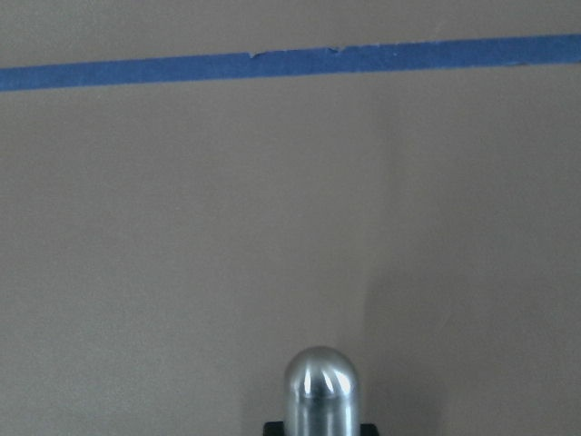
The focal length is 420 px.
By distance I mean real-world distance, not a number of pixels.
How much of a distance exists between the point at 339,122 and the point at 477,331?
97 mm

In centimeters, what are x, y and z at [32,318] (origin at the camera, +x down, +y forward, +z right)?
(4.6, 19.8, -12.1)

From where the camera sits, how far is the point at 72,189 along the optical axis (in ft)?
0.609

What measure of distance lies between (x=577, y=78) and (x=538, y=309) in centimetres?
8.4

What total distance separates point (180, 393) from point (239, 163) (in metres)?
0.106

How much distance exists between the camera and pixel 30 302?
7.74 inches

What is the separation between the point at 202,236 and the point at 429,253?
0.302 ft

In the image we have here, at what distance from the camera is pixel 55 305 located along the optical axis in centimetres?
19.4

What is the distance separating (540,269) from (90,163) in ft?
0.612

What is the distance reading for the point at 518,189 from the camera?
15.5cm

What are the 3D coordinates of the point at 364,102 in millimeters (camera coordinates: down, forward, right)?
(-45, 160, 28)

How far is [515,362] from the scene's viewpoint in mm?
163

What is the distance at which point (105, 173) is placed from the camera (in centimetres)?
18.2

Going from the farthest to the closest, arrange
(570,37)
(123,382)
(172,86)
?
1. (123,382)
2. (172,86)
3. (570,37)

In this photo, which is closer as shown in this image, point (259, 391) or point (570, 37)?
point (570, 37)

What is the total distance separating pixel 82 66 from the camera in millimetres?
178

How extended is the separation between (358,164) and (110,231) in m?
0.110

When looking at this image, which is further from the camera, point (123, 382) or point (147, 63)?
point (123, 382)

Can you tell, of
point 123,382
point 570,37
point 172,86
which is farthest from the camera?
point 123,382

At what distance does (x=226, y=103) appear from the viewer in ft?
0.555

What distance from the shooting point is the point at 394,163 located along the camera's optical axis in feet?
0.529

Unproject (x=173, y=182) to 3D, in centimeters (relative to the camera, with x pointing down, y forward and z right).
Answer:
(-1.6, 17.7, -4.9)

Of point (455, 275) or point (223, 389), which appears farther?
point (223, 389)
